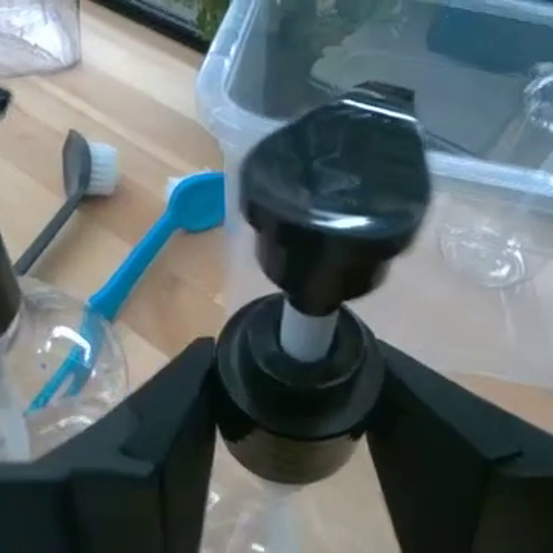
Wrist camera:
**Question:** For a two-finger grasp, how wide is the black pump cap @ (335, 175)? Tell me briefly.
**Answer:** That'd be about 0.027 meters.

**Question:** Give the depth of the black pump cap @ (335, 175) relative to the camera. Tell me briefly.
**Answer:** It's roughly 0.066 meters from the lens.

